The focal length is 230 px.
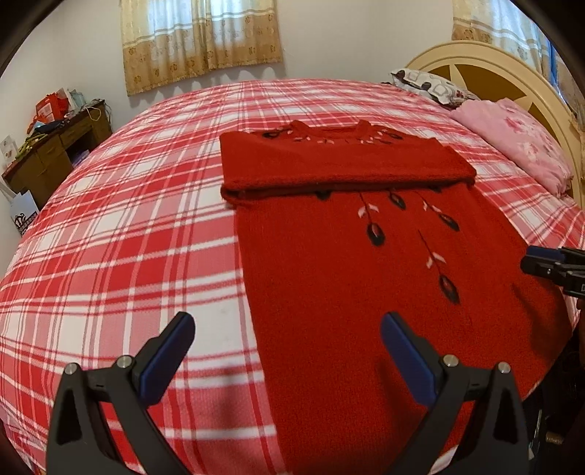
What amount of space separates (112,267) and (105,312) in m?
0.05

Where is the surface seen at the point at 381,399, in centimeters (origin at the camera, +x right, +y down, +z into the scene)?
(5.9, 9.3, 10.4)

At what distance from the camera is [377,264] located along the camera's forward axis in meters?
0.17

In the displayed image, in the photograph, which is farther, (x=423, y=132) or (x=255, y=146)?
(x=423, y=132)

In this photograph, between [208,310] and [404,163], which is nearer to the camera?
[208,310]

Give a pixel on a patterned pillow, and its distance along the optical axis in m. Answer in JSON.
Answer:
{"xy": [431, 86], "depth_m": 0.717}

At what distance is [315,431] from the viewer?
97mm

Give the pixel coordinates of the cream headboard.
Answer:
[486, 69]

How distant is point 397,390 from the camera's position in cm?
10.6

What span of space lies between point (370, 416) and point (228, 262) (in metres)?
0.16

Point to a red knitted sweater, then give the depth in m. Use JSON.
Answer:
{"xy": [329, 274], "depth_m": 0.163}

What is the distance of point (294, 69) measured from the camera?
1543mm

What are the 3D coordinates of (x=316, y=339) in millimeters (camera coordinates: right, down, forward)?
(19, 59, 133)

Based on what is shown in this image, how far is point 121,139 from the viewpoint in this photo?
18.05 inches

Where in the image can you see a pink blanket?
(519, 146)

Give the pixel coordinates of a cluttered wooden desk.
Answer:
[55, 146]

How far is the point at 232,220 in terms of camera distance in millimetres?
211

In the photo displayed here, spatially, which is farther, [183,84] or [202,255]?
[183,84]

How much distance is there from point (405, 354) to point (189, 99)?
108.9 cm

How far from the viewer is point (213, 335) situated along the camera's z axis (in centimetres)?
14.1

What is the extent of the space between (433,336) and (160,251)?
24.3cm

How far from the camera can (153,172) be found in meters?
0.30
